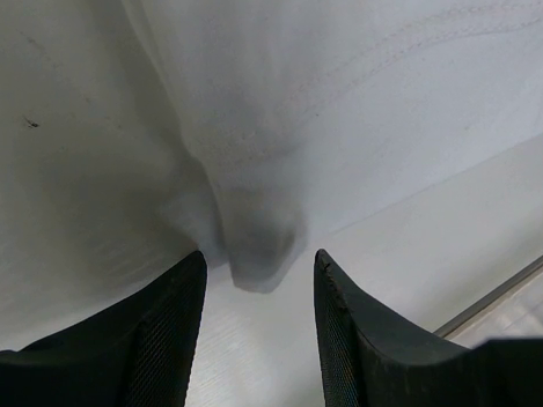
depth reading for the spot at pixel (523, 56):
0.164 m.
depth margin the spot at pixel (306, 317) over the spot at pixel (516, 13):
0.068 m.
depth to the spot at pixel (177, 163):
0.118 m.
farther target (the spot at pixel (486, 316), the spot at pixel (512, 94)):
The spot at pixel (486, 316).
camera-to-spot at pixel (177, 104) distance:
0.107 m.
